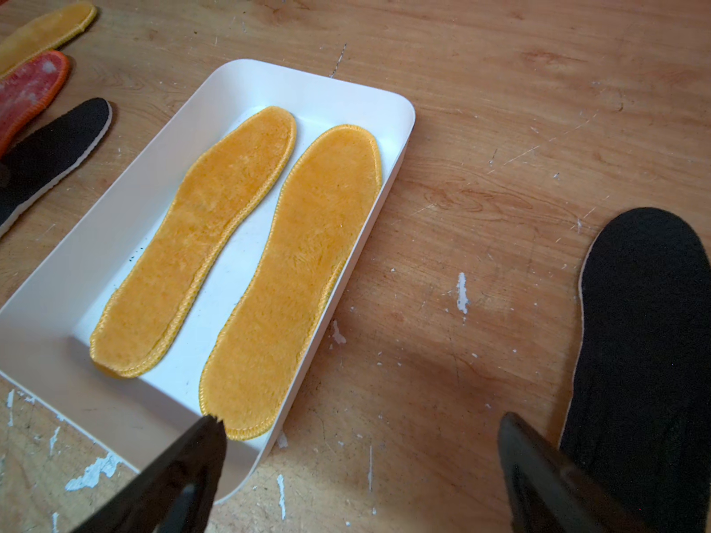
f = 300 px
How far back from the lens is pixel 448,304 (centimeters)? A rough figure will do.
In camera coordinates, pixel 448,304 has a depth of 21 cm.
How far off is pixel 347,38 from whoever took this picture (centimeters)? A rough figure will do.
The camera sees pixel 347,38 at a depth of 34 cm.
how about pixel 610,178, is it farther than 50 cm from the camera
no
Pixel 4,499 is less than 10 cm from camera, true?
no
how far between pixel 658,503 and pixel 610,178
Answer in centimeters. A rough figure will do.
As the crow flies, pixel 658,503 to pixel 610,178 is 20 cm.
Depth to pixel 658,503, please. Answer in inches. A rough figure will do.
From the lens, pixel 658,503 is about 6 in away.
